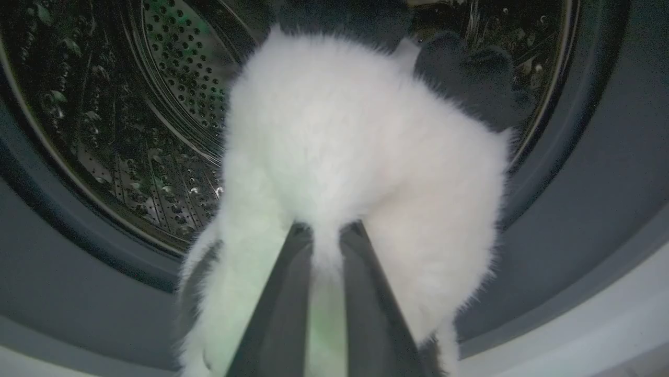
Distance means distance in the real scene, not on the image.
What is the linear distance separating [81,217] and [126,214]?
3.2 cm

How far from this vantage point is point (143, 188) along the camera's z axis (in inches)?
8.48

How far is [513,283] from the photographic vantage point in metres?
0.154

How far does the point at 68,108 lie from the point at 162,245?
114mm

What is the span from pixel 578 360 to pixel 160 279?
1.024ft

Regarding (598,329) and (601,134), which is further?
(598,329)

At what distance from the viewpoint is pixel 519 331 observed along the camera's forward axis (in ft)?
0.483

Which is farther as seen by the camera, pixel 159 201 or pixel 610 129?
pixel 159 201

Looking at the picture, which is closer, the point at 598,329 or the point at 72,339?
the point at 72,339

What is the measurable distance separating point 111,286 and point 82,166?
8.3 cm

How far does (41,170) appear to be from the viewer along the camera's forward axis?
140 mm

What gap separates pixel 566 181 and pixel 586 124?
0.032 m

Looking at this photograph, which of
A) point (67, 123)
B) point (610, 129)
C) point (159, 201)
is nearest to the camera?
point (610, 129)

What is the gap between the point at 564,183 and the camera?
0.139 meters

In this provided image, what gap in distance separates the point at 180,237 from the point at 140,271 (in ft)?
0.151

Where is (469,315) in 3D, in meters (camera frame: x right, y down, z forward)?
(0.092, 0.088, 0.167)

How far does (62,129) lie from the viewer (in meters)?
0.156

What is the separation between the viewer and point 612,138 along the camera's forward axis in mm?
113

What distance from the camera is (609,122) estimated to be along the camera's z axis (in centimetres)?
11.4

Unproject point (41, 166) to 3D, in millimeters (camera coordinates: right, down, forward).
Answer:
(-167, -10, 140)

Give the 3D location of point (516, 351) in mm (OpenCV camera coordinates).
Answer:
(139, 126, 186)

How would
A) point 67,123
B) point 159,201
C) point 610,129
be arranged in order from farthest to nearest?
point 159,201, point 67,123, point 610,129

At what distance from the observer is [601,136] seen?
118 mm
